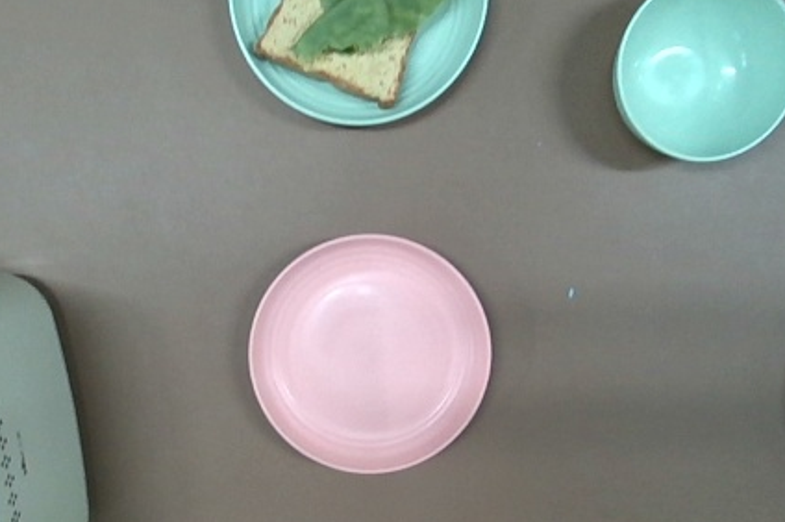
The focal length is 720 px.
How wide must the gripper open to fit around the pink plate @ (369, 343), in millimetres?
The width of the pink plate @ (369, 343) is 200 millimetres.
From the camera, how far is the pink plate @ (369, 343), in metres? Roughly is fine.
From the viewpoint of this photo, the pink plate @ (369, 343) is 0.61 metres away.
